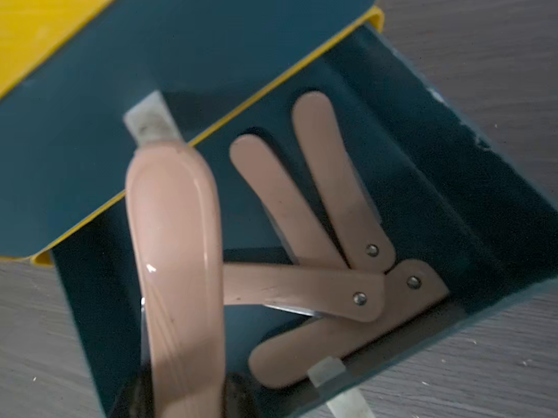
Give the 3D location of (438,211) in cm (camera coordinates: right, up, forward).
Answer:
(7.2, -0.1, 18.7)

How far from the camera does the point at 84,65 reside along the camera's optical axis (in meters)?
0.082

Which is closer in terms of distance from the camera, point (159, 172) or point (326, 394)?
point (159, 172)

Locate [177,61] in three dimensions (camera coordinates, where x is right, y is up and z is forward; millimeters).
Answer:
(-31, 43, 102)

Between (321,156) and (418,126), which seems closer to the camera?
(418,126)

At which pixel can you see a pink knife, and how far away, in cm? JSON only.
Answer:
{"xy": [177, 256], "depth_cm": 7.4}

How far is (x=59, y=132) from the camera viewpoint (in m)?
0.094

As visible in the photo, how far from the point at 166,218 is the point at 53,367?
32.2 cm

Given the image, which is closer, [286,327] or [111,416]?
[111,416]

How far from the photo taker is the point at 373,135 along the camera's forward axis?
200 millimetres

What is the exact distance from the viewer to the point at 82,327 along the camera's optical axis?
0.153 meters

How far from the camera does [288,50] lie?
0.426 feet

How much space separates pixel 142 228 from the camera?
2.84 inches

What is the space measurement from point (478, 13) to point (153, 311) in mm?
328

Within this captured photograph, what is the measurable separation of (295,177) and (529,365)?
172 millimetres

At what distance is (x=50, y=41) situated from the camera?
0.243 ft

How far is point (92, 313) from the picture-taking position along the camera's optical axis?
0.541 feet

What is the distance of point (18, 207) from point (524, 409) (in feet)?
0.936
